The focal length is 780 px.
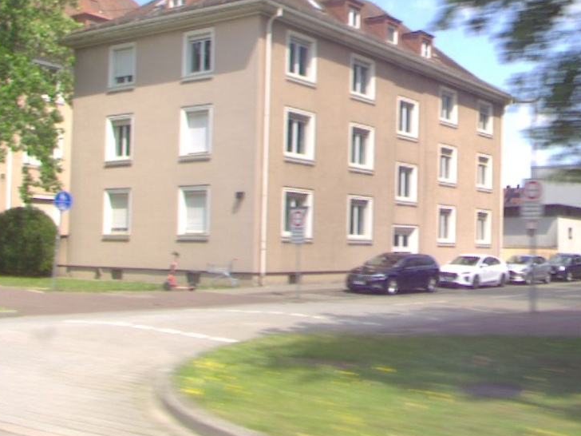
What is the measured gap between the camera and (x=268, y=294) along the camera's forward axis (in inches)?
1078

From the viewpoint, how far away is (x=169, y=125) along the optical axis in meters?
32.8

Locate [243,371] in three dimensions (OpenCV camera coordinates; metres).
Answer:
(-0.51, 1.67, 9.14)

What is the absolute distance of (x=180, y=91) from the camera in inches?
1279

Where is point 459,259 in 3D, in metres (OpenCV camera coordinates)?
(8.88, 2.10, 40.47)

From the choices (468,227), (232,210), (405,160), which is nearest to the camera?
(232,210)

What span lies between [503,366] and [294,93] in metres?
23.2

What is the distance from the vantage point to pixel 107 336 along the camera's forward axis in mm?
13993

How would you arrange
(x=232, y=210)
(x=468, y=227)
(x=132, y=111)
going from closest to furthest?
(x=232, y=210) → (x=132, y=111) → (x=468, y=227)

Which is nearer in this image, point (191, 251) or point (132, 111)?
point (191, 251)

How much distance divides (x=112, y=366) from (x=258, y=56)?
2054 centimetres

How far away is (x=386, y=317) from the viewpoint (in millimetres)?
19049

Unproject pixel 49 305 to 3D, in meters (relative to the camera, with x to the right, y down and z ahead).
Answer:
(-5.93, 2.13, 21.34)

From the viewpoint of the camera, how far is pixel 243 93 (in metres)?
30.1

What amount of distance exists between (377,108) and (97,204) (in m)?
12.7

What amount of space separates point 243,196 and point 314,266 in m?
4.22

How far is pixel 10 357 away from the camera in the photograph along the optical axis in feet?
36.6

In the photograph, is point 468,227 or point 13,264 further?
point 468,227

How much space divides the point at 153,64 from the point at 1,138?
20.6 feet

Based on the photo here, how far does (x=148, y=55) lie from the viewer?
33948 mm

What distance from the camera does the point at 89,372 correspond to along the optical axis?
33.0 feet

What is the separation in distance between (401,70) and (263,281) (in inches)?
510
